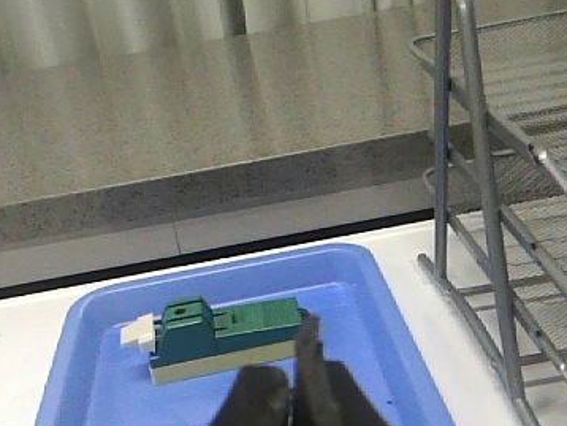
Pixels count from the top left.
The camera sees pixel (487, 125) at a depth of 44.5 cm.
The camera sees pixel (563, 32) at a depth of 66.9 cm.
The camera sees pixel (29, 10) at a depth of 118.9 cm.
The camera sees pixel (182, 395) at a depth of 56.3 cm.
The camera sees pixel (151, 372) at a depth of 59.3 cm.
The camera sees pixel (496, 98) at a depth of 59.4 cm.
